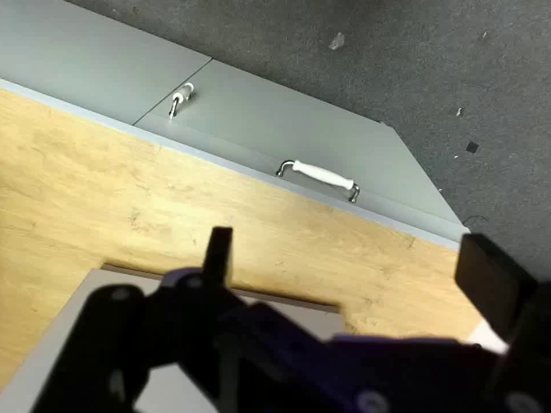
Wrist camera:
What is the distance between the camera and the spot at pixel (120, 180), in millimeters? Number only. 510
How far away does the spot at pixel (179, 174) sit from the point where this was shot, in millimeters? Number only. 504
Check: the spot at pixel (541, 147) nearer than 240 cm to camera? yes
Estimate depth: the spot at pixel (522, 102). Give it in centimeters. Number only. 117.9
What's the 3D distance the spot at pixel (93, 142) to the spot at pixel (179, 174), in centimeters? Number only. 10.6
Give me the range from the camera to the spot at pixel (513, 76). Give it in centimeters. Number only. 114.6
